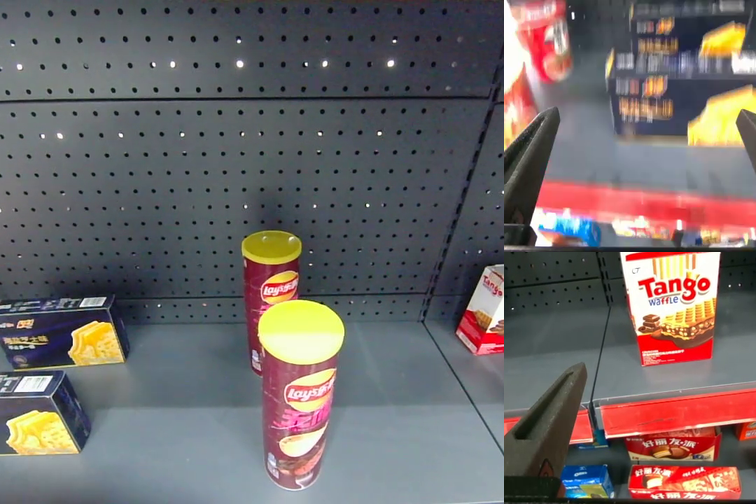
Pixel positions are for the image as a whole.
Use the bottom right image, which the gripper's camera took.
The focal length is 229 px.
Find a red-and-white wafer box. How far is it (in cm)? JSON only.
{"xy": [671, 304], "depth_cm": 26.7}
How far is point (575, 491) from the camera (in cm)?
48.9
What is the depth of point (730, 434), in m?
0.68
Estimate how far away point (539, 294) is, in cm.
46.4
